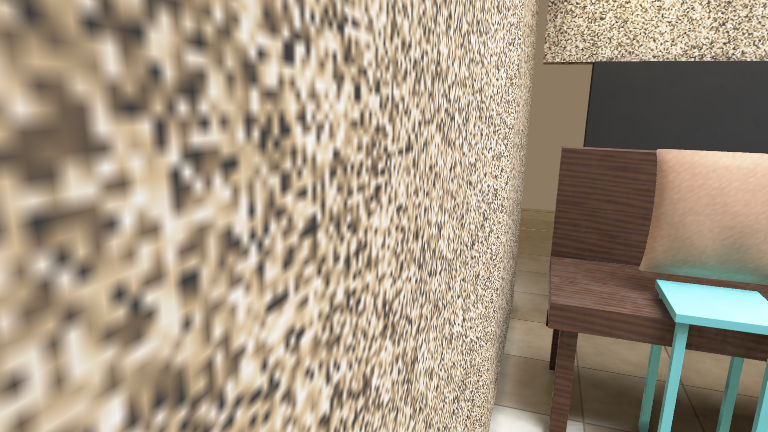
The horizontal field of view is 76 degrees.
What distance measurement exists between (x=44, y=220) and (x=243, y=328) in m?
0.100

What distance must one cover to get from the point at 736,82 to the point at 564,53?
0.791 metres

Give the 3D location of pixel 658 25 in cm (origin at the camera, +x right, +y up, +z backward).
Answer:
(134.3, 93.2, -240.2)

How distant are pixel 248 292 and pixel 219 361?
0.096 feet

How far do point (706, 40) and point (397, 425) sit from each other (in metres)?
2.640

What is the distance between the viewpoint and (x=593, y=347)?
2568 millimetres

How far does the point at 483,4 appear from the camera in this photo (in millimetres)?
749

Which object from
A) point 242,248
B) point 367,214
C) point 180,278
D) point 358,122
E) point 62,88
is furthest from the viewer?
point 367,214

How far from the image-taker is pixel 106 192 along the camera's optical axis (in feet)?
0.437

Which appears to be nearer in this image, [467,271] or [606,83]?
[467,271]

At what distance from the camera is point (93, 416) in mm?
136

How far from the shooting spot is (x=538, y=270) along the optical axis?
3.739 m

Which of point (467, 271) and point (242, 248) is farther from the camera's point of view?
point (467, 271)

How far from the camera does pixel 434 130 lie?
50.8 centimetres

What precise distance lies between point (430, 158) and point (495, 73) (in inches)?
22.20

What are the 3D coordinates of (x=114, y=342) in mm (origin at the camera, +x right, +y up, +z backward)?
(-77, -36, -140)

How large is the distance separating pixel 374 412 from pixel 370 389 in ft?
0.096

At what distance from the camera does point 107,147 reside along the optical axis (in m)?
0.132

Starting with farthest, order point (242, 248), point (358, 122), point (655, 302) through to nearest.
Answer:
point (655, 302)
point (358, 122)
point (242, 248)

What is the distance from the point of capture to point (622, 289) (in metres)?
1.876

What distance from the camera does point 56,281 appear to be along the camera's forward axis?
4.79 inches

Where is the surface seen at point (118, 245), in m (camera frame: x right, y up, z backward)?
(-0.075, -0.008, -0.139)
